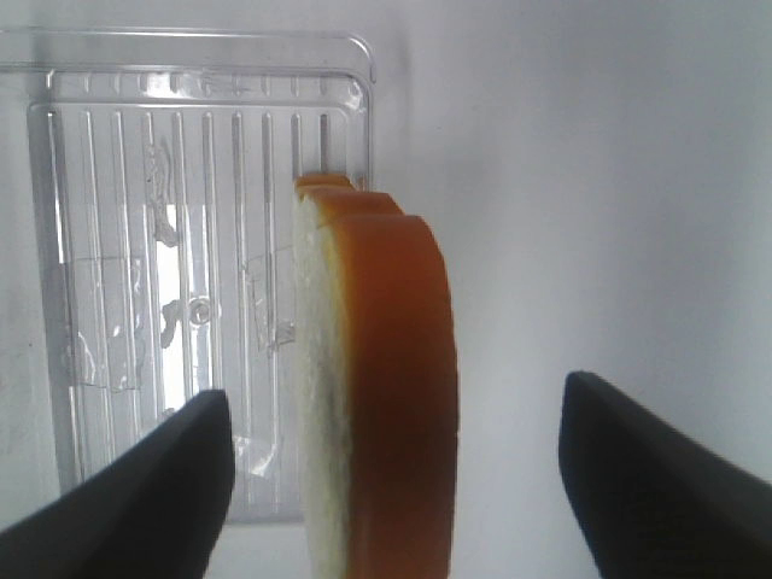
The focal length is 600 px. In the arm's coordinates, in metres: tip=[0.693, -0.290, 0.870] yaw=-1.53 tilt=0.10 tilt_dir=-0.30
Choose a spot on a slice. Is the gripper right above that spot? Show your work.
Slice: at (376, 349)
Where the gripper would land: (386, 424)
Gap right in the picture ≈ -0.002 m
Gap up in the picture ≈ 0.018 m
Picture right, in the arm's axes = (cos(yaw), sin(yaw)) = (cos(-1.53), sin(-1.53)) = (0.041, -0.999)
Picture up, in the arm's axes = (-sin(yaw), cos(yaw)) = (0.999, 0.041)
Move = gap right × picture right + gap up × picture up = -0.002 × (0.041, -0.999) + 0.018 × (0.999, 0.041) = (0.018, 0.003) m
Target = tip + move = (0.693, -0.290) + (0.018, 0.003) = (0.711, -0.287) m
Distance to move = √(0.018² + 0.003²) = 0.018 m
Lined up (within 0.02 m)? 0.018 < 0.02, so yes
